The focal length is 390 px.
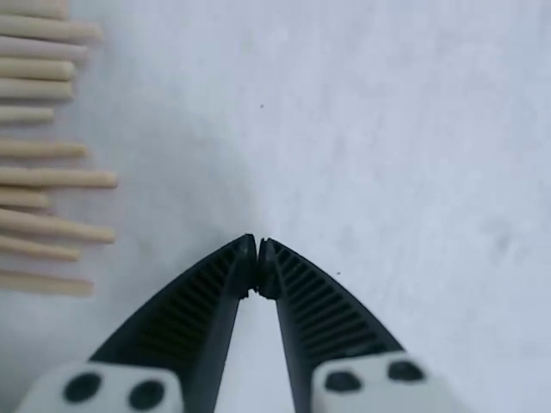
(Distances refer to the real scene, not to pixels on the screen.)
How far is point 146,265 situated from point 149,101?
5.5 cm

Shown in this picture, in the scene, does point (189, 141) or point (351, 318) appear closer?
point (351, 318)

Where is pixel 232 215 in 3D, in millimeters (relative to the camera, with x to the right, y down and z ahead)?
(-18, 3, 135)

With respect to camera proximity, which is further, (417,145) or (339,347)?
(417,145)

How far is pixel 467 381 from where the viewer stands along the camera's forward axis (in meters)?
0.155

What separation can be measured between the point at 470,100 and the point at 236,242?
0.100 metres

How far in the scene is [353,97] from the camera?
13.7 centimetres

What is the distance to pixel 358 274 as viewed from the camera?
0.145 meters

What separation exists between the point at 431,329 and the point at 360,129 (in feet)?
0.271

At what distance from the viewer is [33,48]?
12.0cm

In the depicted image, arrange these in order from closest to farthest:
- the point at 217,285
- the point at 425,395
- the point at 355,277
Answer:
the point at 425,395 → the point at 217,285 → the point at 355,277

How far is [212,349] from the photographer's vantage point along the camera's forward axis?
0.298ft

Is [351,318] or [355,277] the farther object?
[355,277]

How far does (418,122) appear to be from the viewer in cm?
14.2

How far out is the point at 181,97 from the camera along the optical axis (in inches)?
5.08

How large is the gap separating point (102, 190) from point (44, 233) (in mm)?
23

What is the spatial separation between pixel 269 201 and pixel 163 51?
61 mm

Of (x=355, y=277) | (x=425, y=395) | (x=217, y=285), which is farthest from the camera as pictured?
(x=355, y=277)

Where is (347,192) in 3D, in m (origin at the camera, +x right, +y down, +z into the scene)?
(0.023, -0.005, 0.141)

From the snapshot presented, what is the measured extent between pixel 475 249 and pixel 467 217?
0.045 feet

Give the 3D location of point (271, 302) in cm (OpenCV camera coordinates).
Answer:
(-0.5, 3.6, 14.4)

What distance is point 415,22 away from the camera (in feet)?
0.451

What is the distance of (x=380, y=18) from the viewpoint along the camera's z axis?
0.135 metres
